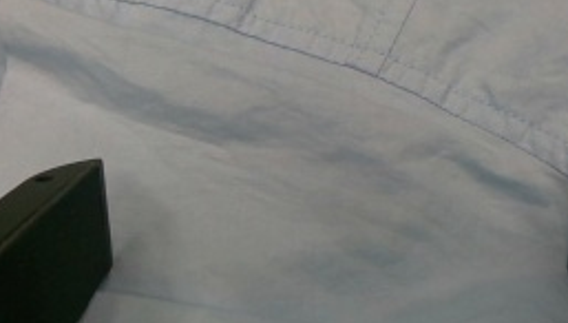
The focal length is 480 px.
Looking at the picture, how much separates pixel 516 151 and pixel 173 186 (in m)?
0.069

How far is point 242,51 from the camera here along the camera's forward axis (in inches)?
4.24

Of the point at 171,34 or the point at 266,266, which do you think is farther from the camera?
the point at 171,34

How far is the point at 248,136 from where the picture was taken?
0.336 feet

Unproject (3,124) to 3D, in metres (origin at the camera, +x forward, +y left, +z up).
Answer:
(0.107, 0.062, 0.008)

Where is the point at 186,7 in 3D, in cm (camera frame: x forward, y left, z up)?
(11.5, 2.4, 3.7)

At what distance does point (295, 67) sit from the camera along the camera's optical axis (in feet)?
0.339

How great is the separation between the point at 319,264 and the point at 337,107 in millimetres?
32

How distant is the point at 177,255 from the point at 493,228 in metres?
0.061

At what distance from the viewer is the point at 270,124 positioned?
102 millimetres

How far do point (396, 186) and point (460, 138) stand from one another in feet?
0.054

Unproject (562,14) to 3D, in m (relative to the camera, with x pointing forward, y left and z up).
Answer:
(0.108, -0.064, 0.034)

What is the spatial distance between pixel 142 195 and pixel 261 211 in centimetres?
2.5

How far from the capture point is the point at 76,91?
11.0cm

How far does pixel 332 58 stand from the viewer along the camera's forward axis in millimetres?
104

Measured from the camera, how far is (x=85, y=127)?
0.106 m

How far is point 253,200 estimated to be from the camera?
98mm

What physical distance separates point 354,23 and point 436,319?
6.5 centimetres

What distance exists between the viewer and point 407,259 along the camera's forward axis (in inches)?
3.59
